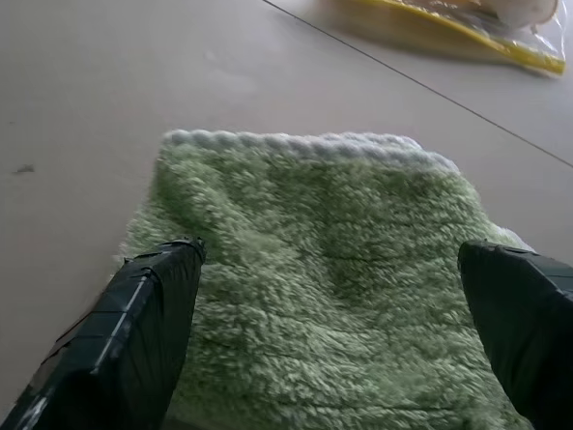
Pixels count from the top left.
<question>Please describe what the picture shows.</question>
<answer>A fluffy green towel with white stitched edging lies on a pale surface between two black gripper fingers, with part of a clear plastic bag with a yellow edge at the upper right.</answer>
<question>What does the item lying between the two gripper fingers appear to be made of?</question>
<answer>Soft, fluffy fabric.</answer>
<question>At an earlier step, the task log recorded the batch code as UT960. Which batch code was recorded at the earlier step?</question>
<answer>The recorded batch code was UT960.</answer>
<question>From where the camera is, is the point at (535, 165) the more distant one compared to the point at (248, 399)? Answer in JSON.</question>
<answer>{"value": true}</answer>
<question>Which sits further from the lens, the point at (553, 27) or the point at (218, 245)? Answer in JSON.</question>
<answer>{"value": "point at (553, 27)"}</answer>
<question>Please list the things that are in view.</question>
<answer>Green towel, clear bag with pale contents, black gripper fingers, pale surface.</answer>
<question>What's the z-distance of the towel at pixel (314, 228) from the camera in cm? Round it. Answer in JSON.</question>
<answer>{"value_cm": 13}</answer>
